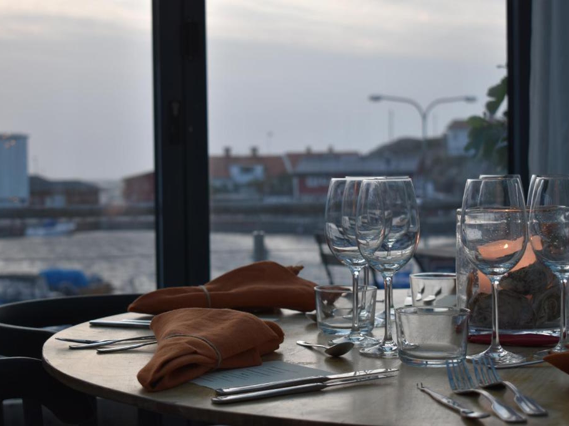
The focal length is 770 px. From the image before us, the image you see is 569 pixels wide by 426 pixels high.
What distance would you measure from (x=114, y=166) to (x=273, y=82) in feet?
2.28

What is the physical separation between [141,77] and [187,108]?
23cm

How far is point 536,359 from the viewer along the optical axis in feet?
3.55

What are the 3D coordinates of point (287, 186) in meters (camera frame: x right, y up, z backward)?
(0.01, 0.10, -2.97)

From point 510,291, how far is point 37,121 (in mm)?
2000

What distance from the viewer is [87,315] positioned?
72.3 inches

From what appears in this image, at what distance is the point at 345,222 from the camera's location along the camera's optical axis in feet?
3.80

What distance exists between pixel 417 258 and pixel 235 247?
2.66 feet

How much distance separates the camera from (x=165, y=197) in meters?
2.68

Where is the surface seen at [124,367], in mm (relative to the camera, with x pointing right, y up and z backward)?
(-218, -211, -1051)

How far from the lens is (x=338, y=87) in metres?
3.01

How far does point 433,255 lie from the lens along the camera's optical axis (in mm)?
3169

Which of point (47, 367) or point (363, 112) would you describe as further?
point (363, 112)

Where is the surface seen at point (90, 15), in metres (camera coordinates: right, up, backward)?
(-0.69, 0.70, -2.74)

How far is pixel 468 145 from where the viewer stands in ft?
10.2

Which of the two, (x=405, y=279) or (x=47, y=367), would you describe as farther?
(x=405, y=279)

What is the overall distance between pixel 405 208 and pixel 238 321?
0.93 feet

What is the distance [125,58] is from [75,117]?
28cm

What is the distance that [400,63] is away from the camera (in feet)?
10.00

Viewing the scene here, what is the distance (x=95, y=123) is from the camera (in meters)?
2.79
